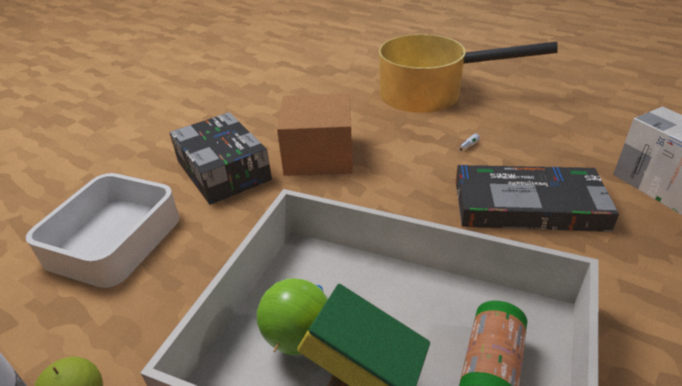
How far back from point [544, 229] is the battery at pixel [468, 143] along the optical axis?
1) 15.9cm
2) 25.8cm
1

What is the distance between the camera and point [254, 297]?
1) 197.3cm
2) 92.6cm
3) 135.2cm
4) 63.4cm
4

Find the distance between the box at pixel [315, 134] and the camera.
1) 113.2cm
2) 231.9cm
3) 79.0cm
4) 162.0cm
3

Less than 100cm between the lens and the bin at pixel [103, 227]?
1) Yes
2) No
1

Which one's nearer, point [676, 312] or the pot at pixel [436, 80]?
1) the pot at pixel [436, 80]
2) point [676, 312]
2

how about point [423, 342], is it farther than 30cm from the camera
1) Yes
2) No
1

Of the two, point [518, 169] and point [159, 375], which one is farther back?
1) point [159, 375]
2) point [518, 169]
2

